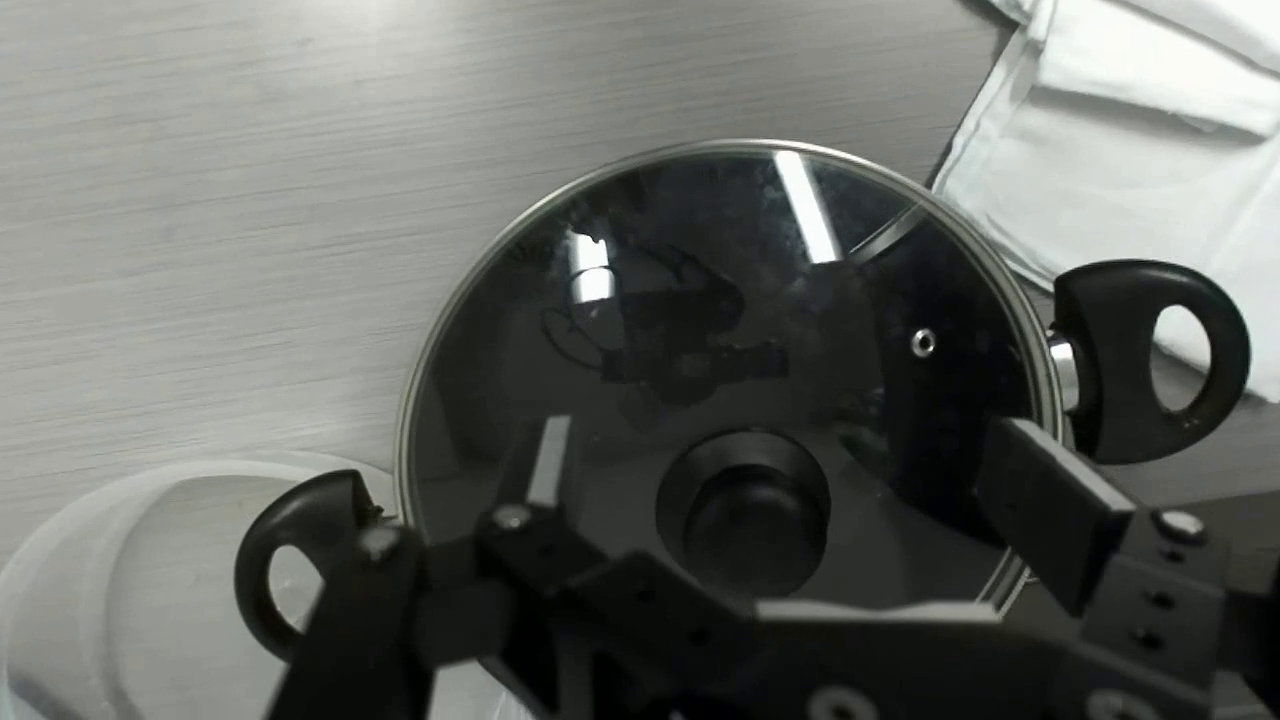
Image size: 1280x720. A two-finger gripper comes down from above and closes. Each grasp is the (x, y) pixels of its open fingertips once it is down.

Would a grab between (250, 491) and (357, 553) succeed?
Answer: Yes

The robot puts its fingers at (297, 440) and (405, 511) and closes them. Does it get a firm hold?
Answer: Yes

